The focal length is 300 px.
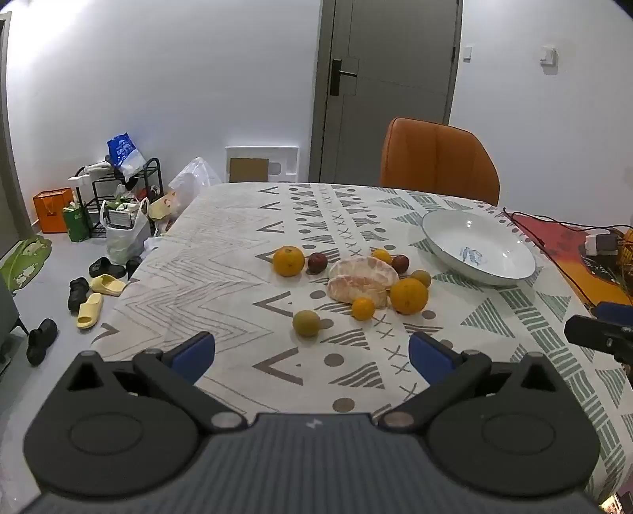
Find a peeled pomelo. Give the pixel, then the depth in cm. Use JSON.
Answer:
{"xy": [362, 281], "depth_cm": 33.9}

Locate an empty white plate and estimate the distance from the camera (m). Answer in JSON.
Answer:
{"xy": [481, 247], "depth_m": 0.458}

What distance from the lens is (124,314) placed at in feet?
0.913

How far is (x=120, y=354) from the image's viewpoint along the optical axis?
0.235m

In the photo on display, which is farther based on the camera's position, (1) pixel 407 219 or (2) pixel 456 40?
(2) pixel 456 40

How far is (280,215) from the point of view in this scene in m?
0.494

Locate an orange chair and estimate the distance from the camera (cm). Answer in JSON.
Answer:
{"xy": [437, 160], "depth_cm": 88.4}

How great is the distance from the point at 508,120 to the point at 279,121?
1299mm

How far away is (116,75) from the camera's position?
1296 millimetres

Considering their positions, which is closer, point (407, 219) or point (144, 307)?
point (144, 307)

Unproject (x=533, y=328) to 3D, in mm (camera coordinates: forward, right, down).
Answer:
(306, 295, 87)

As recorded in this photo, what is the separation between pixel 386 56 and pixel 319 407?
1.868 m

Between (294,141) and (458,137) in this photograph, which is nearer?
(458,137)

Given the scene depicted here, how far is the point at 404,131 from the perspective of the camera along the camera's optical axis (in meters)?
0.811

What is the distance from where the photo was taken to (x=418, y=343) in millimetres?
125

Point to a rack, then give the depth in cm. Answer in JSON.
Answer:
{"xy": [155, 169], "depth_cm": 163.6}

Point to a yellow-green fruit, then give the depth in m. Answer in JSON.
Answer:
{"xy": [306, 323], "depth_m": 0.281}

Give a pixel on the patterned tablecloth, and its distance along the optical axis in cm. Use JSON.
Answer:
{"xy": [222, 277], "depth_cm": 34.8}

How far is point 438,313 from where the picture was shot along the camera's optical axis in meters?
0.326

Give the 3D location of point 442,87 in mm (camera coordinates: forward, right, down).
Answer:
(1517, 836, -1143)

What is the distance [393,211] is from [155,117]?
1.736 metres

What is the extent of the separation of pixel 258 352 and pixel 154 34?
199.9 centimetres

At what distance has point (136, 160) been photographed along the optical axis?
1535 millimetres
